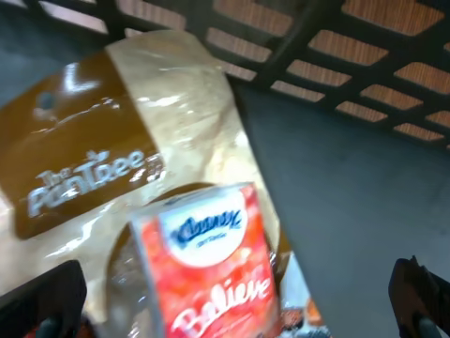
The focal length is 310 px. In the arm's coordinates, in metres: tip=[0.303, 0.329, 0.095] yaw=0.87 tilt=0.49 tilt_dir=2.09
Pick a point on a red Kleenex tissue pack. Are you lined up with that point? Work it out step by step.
Red Kleenex tissue pack: pixel (209, 264)
Where the gripper would land: (224, 255)
Offset right in the picture ≈ -0.006 m
Offset up in the picture ≈ -0.004 m
Picture right, in the arm's axes = (cos(yaw), sin(yaw)) = (cos(0.87), sin(0.87)) = (0.645, 0.764)
Picture up, in the arm's axes = (-sin(yaw), cos(yaw)) = (-0.764, 0.645)
Move = offset right × picture right + offset up × picture up = -0.006 × (0.645, 0.764) + (-0.004) × (-0.764, 0.645) = (-0.001, -0.007) m
Target = tip + move = (0.303, 0.329) + (-0.001, -0.007) = (0.302, 0.322) m
Distance to move = √((-0.001)² + (-0.007)²) = 0.007 m
Lined up (within 0.02 m)? 0.007 < 0.02, so yes
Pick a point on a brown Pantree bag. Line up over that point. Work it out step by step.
Brown Pantree bag: pixel (97, 160)
Where the gripper would land: (224, 255)
Offset right in the picture ≈ -0.054 m
Offset up in the picture ≈ 0.037 m
Picture right, in the arm's axes = (cos(yaw), sin(yaw)) = (cos(0.87), sin(0.87)) = (0.645, 0.764)
Picture up, in the arm's axes = (-sin(yaw), cos(yaw)) = (-0.764, 0.645)
Move = offset right × picture right + offset up × picture up = -0.054 × (0.645, 0.764) + 0.037 × (-0.764, 0.645) = (-0.063, -0.017) m
Target = tip + move = (0.303, 0.329) + (-0.063, -0.017) = (0.240, 0.312) m
Distance to move = √((-0.063)² + (-0.017)²) = 0.065 m
Lined up before moving (within 0.02 m)? 0.065 ≥ 0.02, so no
